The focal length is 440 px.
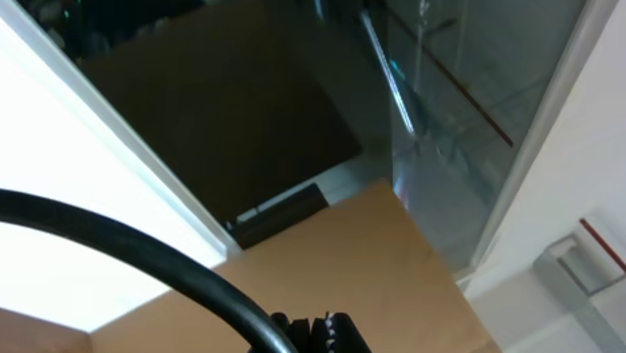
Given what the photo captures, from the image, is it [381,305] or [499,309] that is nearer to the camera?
[381,305]

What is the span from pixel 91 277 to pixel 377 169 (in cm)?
83.8

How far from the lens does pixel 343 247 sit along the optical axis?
951 millimetres

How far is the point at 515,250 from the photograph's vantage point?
252.0 cm

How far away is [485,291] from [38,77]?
3432 millimetres

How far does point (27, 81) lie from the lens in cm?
46.8

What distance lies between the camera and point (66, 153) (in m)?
0.567

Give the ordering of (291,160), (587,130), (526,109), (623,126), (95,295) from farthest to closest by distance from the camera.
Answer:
(623,126) > (587,130) > (526,109) > (291,160) > (95,295)

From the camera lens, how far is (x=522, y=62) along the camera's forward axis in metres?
1.244

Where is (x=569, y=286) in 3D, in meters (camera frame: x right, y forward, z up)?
(1.845, 3.116, -0.793)

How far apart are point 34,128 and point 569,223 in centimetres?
280.6

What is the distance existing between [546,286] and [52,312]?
3.372 meters

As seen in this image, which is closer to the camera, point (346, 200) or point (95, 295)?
point (95, 295)

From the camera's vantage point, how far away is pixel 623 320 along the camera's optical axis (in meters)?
2.845

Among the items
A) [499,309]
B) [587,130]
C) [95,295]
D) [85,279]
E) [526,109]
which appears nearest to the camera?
[85,279]

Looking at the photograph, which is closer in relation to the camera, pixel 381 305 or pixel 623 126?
pixel 381 305

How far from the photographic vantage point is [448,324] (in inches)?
33.44

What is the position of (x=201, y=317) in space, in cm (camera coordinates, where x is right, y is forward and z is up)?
(-24.5, 95.1, -31.0)

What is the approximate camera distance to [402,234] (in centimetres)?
94.2

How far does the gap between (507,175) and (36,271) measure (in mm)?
1475

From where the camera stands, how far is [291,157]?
115.3 centimetres

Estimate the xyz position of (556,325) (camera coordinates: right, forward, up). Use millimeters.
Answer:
(1771, 3134, -1081)

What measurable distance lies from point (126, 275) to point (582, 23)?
113.0 centimetres
